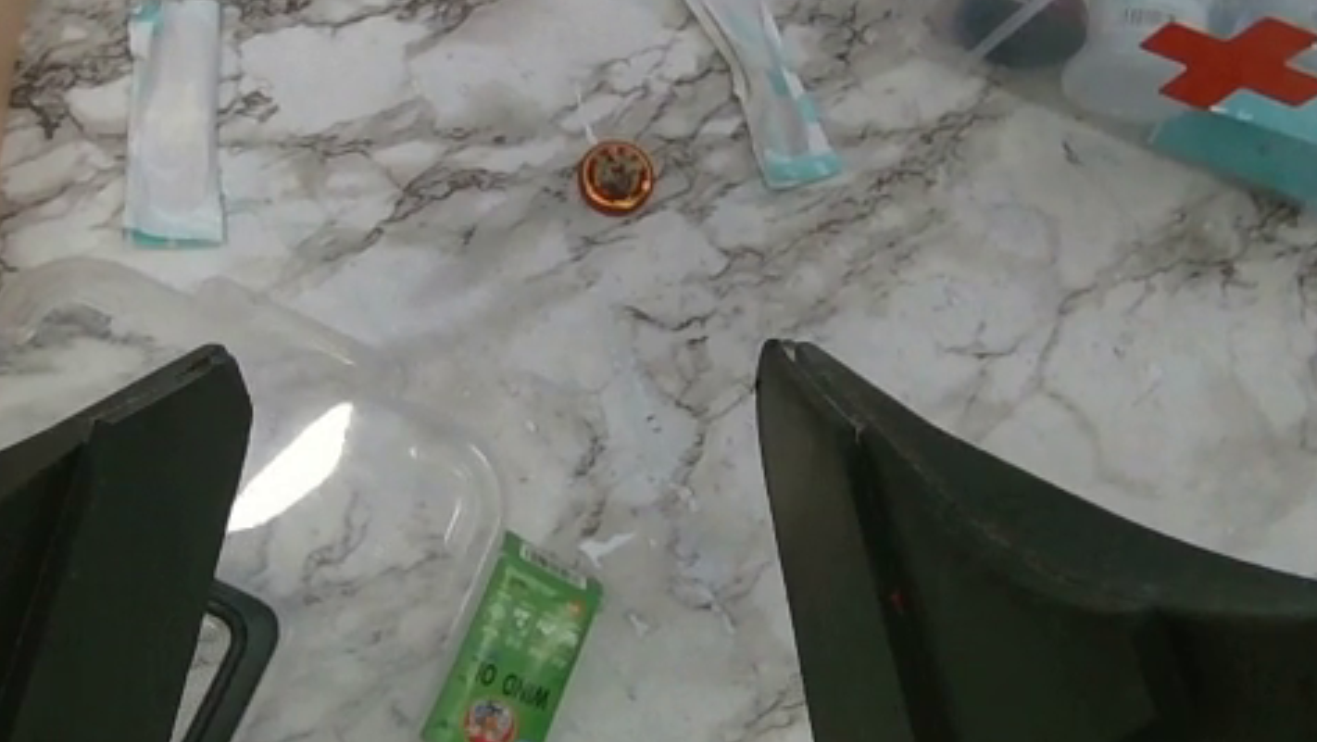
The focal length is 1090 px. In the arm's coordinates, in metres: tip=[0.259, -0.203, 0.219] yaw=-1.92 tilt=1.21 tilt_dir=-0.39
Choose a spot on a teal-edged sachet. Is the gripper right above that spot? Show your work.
Teal-edged sachet: pixel (173, 120)
Where the gripper would land: (450, 501)
Error right in the picture ~ -0.095 m
Error up in the picture ~ 0.122 m
Picture right, in the arm's axes = (cos(yaw), sin(yaw)) = (cos(-1.92), sin(-1.92)) = (-0.342, -0.940)
Picture up, in the arm's axes = (-sin(yaw), cos(yaw)) = (0.940, -0.342)
Move = error right * picture right + error up * picture up = -0.095 * (-0.342, -0.940) + 0.122 * (0.940, -0.342) = (0.147, 0.048) m
Target = tip + move = (0.259, -0.203) + (0.147, 0.048) = (0.406, -0.155) m
Distance to move = sqrt(0.147**2 + 0.048**2) = 0.155 m
Lined up (within 0.02 m)? 0.155 >= 0.02, so no
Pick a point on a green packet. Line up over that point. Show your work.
Green packet: pixel (518, 660)
Where the gripper would land: (450, 501)
Error right in the picture ~ 0.020 m
Error up in the picture ~ -0.046 m
Picture right, in the arm's axes = (cos(yaw), sin(yaw)) = (cos(-1.92), sin(-1.92)) = (-0.342, -0.940)
Picture up, in the arm's axes = (-sin(yaw), cos(yaw)) = (0.940, -0.342)
Move = error right * picture right + error up * picture up = 0.020 * (-0.342, -0.940) + (-0.046) * (0.940, -0.342) = (-0.050, -0.003) m
Target = tip + move = (0.259, -0.203) + (-0.050, -0.003) = (0.209, -0.206) m
Distance to move = sqrt((-0.050)**2 + (-0.003)**2) = 0.050 m
Lined up before moving (within 0.02 m)? 0.050 >= 0.02, so no
